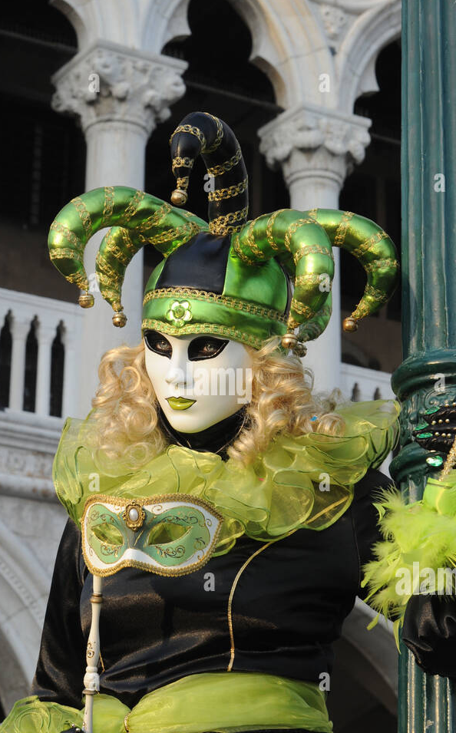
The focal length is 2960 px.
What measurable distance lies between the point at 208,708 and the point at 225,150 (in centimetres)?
106

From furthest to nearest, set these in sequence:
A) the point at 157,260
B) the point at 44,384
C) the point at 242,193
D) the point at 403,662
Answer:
the point at 157,260 > the point at 44,384 > the point at 242,193 > the point at 403,662

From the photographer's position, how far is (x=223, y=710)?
4.40 meters

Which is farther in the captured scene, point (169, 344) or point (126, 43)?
point (126, 43)

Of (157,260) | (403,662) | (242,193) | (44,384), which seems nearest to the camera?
(403,662)

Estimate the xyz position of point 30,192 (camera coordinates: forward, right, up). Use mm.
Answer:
(18658, -1244, 1097)

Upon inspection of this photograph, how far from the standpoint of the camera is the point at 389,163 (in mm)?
20804

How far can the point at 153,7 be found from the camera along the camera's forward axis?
49.6ft

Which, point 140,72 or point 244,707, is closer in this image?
point 244,707

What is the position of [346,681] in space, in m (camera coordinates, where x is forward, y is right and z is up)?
(19.04, 0.76, -2.03)

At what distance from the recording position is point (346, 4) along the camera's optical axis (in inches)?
645

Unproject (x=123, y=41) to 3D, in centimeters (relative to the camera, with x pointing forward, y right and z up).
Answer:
(1480, -52, 162)

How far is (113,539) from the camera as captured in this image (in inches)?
181

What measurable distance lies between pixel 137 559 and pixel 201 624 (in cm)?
15

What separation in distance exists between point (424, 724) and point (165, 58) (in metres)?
10.9

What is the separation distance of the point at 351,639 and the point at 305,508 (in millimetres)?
11216

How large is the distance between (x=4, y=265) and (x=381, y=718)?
13.2 feet

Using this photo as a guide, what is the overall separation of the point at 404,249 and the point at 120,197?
66 centimetres

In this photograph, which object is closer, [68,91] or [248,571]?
[248,571]

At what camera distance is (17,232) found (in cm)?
1883

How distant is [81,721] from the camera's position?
4647mm

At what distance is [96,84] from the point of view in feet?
47.9

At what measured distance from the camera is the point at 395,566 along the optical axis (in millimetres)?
3999
